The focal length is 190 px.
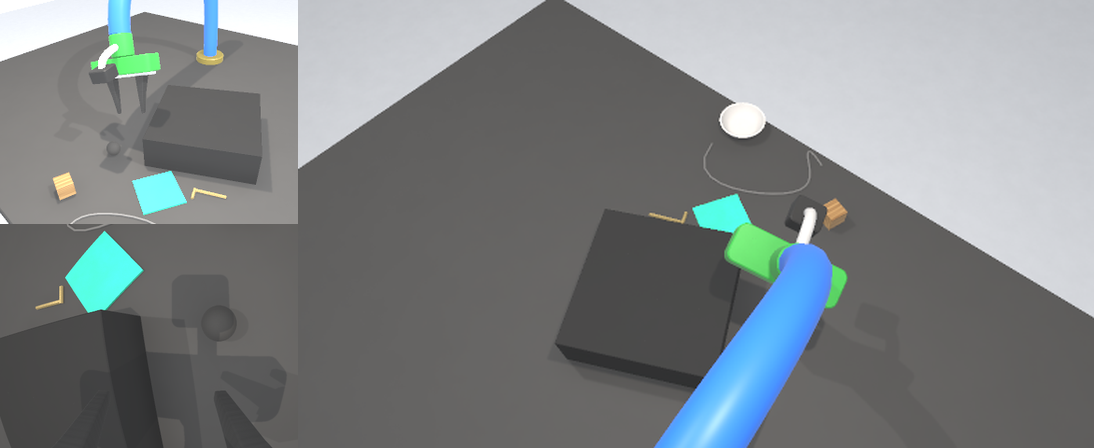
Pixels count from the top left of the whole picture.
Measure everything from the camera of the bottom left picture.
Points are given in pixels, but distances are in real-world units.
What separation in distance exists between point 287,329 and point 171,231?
0.504 feet

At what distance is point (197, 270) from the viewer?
0.17 meters

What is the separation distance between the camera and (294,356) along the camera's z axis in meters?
0.14

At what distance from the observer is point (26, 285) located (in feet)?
0.85

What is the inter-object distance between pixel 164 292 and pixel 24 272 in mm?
256

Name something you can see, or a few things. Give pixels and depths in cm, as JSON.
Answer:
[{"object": "ball", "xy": [218, 323], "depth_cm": 13.5}, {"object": "tile", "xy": [102, 273], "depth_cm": 20.0}, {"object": "hex key", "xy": [53, 302], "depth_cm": 22.7}, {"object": "box", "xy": [65, 381], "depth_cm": 13.6}]

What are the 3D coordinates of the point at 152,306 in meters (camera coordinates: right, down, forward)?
(0.003, -0.030, 0.185)

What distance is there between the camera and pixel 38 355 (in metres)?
0.15

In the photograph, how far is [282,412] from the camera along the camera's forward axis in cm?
14.3

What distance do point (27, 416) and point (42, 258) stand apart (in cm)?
22.6

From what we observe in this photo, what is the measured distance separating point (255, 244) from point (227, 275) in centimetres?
4.6

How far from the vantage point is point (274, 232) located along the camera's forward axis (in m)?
0.14

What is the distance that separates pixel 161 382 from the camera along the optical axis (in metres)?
0.18

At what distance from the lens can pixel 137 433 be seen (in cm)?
13.9

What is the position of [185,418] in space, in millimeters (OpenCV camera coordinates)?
(35, 85, 177)
